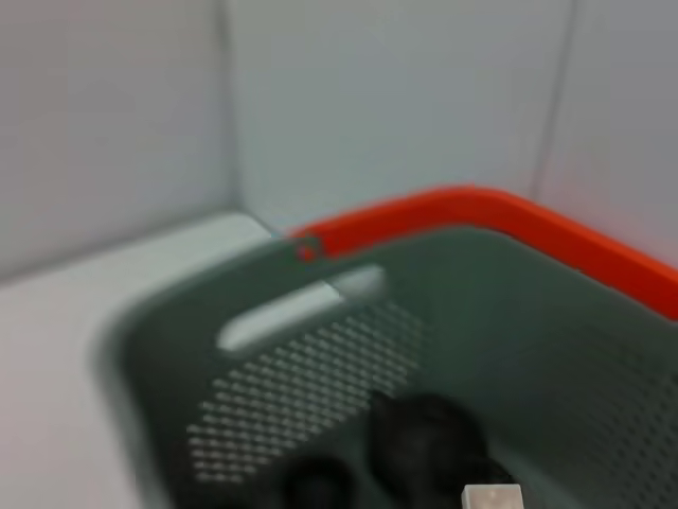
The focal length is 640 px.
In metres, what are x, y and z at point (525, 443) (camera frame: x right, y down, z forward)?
(0.122, 0.127, 0.439)

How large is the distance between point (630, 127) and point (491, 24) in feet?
0.360

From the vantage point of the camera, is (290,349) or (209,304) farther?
(290,349)

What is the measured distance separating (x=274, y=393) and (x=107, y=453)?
158 mm

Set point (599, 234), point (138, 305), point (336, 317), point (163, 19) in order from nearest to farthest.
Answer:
1. point (138, 305)
2. point (599, 234)
3. point (336, 317)
4. point (163, 19)

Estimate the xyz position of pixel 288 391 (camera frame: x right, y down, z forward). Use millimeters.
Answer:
(-36, 84, 403)

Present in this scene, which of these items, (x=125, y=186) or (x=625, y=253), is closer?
(x=625, y=253)

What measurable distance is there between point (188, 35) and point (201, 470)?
17.17 inches

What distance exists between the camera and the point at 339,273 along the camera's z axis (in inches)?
14.87

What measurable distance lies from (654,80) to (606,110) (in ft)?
0.099

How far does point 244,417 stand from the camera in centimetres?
39.0

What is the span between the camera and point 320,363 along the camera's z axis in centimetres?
40.6

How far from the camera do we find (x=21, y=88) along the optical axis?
582 millimetres

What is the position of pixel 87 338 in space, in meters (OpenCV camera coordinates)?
(-0.227, 0.072, 0.569)

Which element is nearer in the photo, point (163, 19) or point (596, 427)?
point (596, 427)

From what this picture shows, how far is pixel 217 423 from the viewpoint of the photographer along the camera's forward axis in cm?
37.6

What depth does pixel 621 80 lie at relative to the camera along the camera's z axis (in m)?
0.337

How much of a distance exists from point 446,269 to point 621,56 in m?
0.155

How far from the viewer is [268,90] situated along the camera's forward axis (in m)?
0.624

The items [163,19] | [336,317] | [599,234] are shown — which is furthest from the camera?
[163,19]

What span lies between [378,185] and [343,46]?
4.44 inches

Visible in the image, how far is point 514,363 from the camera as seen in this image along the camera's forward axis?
420 mm

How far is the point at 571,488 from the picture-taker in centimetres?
42.0
